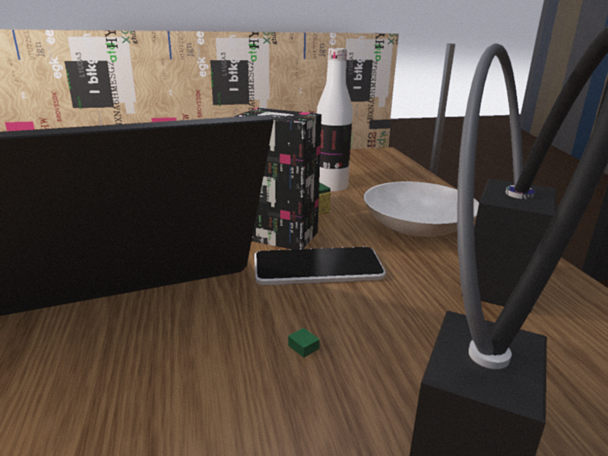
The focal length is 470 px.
> Out of the laptop at (126, 207) and the bowl at (416, 207), which one is the farther away?
the bowl
> which is nearer, the box at (289, 180) or the block at (303, 342)
the block
> Depth estimate for pixel (451, 375), please. Use centimeters. A rough figure will do. Write numbers in words.
twenty-seven centimetres
> what is distance of pixel (469, 303) to the camera
Use centimeters. A rough figure will do. Write numbers in words.
twenty-seven centimetres
> Please estimate how far the block at (303, 342) lies from pixel (469, 303). Use centimeters. A rough figure will do. Write numbers in words.
twenty centimetres
> What is the distance between the camera and pixel (319, 94), in centimeters? A rough figure will do. Write numbers in words.
one hundred six centimetres
